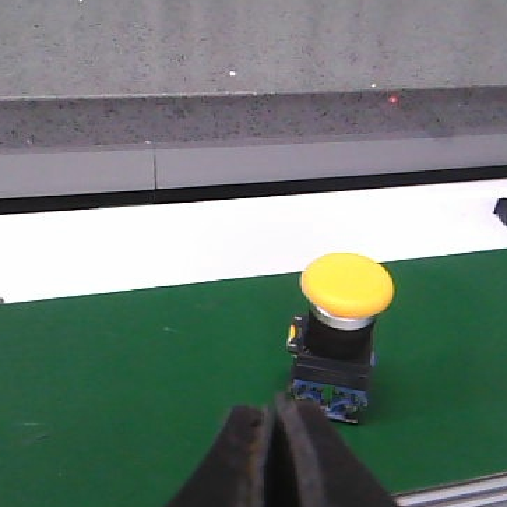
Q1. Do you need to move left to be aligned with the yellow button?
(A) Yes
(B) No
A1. (B) No

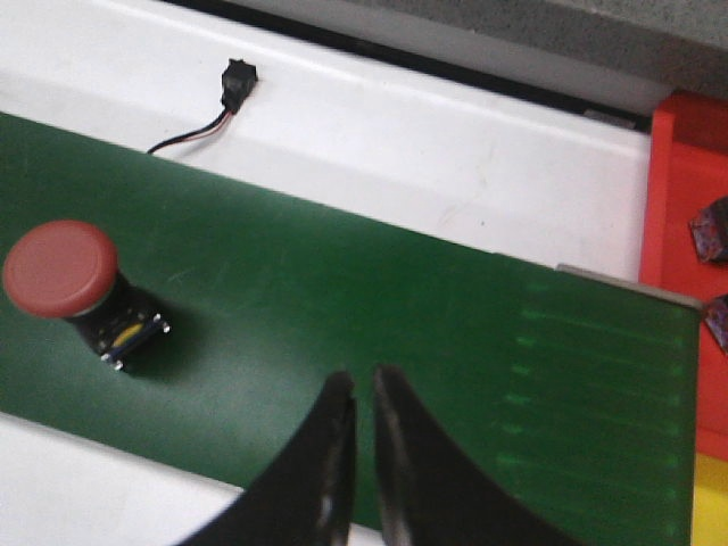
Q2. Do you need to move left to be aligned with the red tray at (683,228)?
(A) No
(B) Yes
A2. (A) No

